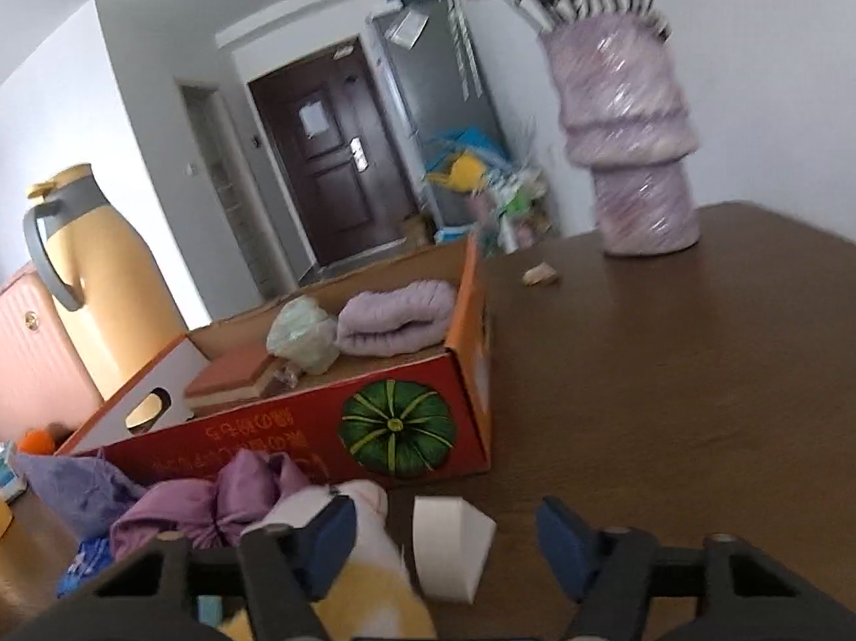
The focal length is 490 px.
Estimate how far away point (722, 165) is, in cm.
56.6
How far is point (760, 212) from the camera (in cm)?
46.9
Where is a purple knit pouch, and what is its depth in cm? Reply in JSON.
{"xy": [411, 318], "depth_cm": 38.8}
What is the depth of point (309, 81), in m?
3.882
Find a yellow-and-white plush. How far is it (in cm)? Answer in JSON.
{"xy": [371, 599], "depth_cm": 13.4}
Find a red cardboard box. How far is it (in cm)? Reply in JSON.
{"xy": [433, 395], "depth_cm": 22.8}
